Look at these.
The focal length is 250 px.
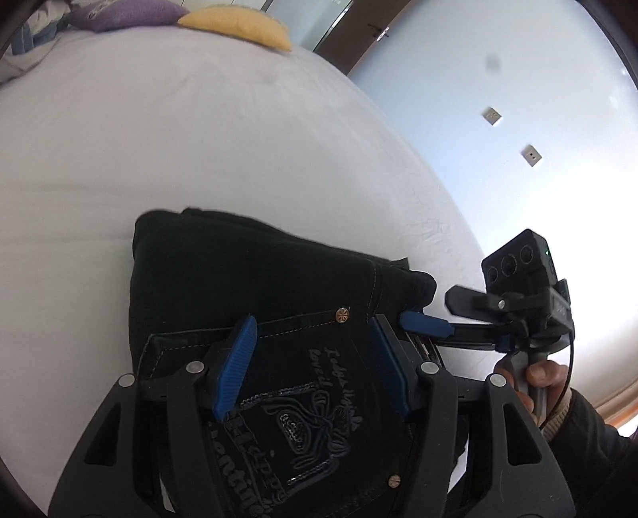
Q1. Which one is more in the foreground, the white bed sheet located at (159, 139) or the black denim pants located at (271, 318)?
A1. black denim pants

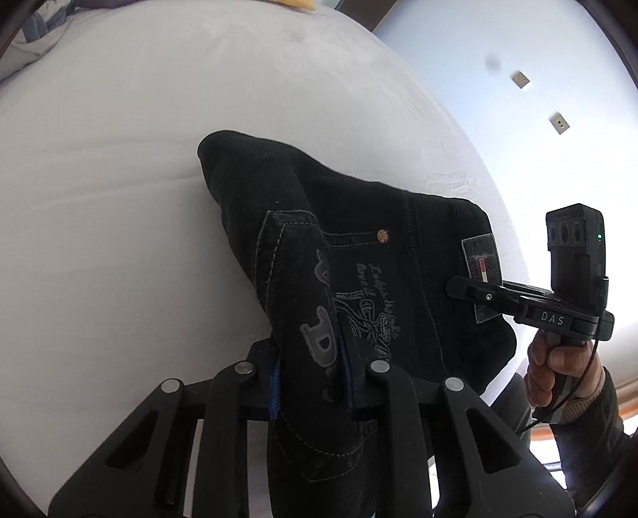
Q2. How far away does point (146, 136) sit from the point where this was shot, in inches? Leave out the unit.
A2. 6.8

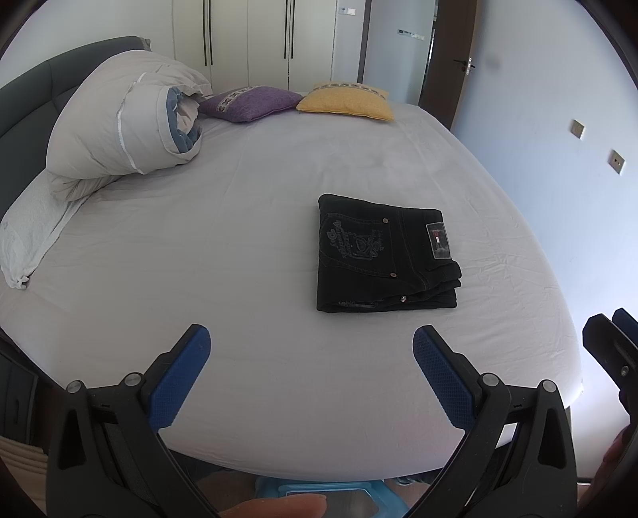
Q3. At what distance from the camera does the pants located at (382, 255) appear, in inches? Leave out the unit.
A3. 16.2

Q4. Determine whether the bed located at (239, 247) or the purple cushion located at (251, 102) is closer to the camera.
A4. bed

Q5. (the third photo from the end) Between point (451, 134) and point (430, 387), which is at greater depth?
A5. point (451, 134)

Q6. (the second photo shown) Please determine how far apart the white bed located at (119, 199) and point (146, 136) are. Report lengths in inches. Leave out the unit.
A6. 2.9

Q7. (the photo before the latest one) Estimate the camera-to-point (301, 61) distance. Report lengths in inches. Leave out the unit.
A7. 13.2

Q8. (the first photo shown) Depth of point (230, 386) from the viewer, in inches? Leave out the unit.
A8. 3.0

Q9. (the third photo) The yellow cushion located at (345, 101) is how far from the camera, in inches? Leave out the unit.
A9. 37.6

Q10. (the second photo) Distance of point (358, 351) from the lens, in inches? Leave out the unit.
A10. 3.5

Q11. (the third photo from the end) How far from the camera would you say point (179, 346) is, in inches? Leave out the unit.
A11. 4.1

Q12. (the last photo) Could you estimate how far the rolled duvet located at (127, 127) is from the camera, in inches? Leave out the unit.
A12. 16.6

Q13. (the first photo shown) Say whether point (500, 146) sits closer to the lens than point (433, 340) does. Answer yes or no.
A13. no

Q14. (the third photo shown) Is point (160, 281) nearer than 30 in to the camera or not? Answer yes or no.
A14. yes

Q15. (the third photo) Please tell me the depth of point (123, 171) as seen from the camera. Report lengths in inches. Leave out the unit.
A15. 20.8

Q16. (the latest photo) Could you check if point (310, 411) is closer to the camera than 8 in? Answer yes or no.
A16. no

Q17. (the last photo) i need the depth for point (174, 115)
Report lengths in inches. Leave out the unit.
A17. 18.6

